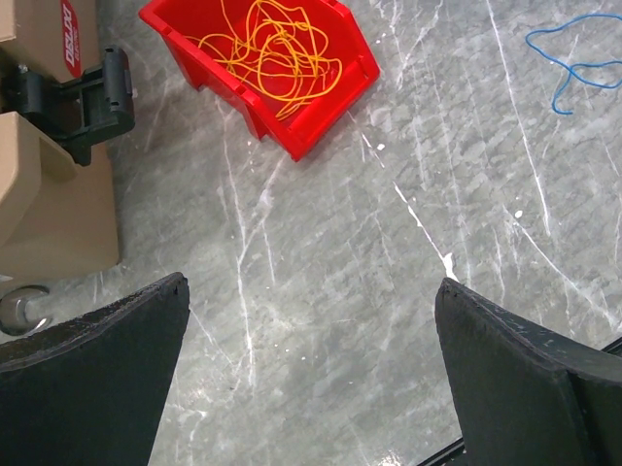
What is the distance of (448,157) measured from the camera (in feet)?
1.302

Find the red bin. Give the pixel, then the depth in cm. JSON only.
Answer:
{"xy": [327, 126], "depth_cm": 38.6}

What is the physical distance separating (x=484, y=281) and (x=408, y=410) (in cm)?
12.9

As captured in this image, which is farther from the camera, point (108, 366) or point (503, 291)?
point (503, 291)

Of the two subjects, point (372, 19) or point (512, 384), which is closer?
point (512, 384)

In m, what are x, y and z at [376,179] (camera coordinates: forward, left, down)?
(0.395, -0.062, -0.051)

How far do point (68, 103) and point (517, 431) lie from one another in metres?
0.319

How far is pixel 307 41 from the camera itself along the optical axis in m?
0.401

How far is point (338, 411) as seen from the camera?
0.344 metres

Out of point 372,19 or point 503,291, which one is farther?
point 372,19

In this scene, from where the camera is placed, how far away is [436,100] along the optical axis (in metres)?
0.414

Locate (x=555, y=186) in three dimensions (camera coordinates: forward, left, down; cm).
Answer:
(38.2, -23.0, -4.3)

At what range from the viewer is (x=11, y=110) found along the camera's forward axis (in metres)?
0.254

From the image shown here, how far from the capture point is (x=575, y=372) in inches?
2.59

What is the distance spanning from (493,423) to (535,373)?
1.06 inches

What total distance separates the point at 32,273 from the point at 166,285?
0.279 m

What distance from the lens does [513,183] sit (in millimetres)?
385

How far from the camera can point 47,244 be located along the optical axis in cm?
28.6
